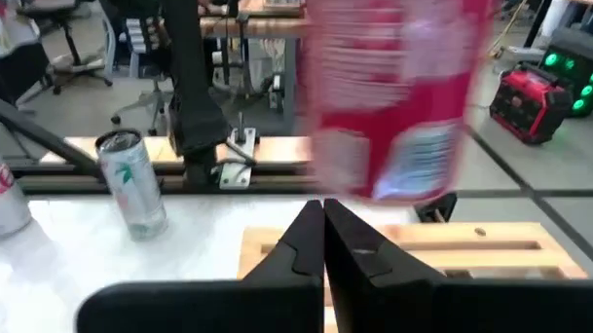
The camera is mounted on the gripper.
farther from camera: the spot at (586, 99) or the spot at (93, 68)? the spot at (93, 68)
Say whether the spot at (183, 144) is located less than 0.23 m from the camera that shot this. no
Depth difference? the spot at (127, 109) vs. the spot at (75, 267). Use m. ~2.13 m
